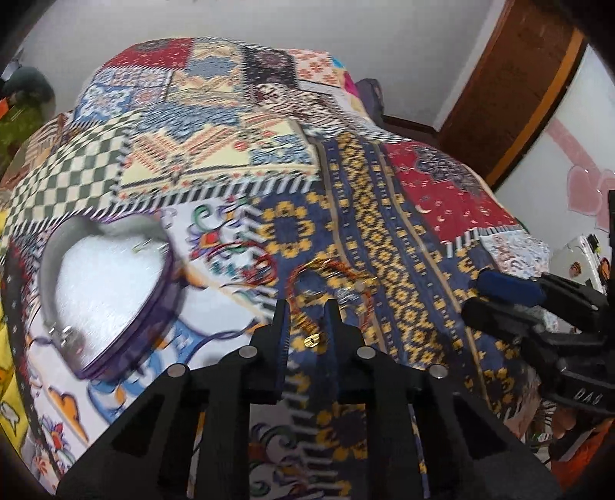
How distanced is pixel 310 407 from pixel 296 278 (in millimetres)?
83

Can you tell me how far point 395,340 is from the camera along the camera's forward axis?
0.147 metres

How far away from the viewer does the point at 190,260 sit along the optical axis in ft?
0.459

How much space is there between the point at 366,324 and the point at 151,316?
0.413 feet

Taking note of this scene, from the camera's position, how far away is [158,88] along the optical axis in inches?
13.35

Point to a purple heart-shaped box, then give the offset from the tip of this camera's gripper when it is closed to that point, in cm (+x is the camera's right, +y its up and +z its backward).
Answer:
(107,292), offset (-10.9, 1.1, 3.9)

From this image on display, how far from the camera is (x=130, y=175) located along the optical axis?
5.70 inches

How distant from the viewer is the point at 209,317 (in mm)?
123

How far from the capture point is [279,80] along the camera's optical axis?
17.51 inches

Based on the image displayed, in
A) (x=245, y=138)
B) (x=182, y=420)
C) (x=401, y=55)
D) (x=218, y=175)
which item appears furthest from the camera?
(x=401, y=55)

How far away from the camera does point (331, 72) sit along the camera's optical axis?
0.532 m

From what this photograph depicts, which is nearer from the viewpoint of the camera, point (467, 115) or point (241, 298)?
point (241, 298)

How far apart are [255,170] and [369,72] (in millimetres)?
1579

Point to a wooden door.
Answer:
(511,84)

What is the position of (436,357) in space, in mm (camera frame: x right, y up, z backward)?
(90, -76, -135)

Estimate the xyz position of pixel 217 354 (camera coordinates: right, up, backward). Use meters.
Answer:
(-0.049, -0.058, -0.112)

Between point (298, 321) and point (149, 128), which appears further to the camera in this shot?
point (149, 128)

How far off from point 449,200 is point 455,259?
65 millimetres

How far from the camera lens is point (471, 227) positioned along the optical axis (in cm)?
17.1

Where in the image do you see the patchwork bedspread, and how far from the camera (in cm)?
[384,239], 19.1 cm
